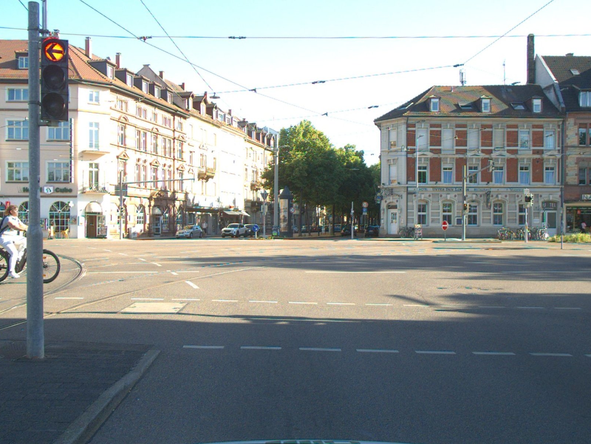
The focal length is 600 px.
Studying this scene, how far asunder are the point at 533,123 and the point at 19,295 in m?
56.5

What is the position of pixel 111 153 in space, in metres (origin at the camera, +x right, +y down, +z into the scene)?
(-18.35, -6.51, 59.08)

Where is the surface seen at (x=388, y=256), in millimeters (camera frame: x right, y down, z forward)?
(3631, 1283, 23545)

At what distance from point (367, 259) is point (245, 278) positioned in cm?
808

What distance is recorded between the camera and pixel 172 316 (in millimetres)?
8776

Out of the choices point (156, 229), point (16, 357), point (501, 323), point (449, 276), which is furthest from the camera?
point (156, 229)

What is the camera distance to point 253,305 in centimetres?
1017

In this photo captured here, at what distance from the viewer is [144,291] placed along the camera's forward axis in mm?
11857

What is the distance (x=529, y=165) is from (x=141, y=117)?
40669mm

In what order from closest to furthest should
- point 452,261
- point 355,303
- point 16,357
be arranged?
point 16,357, point 355,303, point 452,261

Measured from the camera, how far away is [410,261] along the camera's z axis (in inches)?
821

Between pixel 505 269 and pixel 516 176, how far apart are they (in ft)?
143

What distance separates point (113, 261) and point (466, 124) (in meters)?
45.7

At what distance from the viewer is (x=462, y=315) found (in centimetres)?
975

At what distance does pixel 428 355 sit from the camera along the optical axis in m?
6.96

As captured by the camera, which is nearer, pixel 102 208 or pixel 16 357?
pixel 16 357

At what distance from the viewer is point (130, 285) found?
12752mm

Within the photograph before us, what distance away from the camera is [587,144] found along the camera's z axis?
59108 millimetres

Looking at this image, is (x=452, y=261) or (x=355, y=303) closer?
(x=355, y=303)

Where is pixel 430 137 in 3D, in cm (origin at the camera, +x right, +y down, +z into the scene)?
(1315, -780, 5827)

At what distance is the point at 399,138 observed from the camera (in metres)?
58.5

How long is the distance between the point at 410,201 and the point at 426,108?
9.02 meters

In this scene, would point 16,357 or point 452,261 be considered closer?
point 16,357
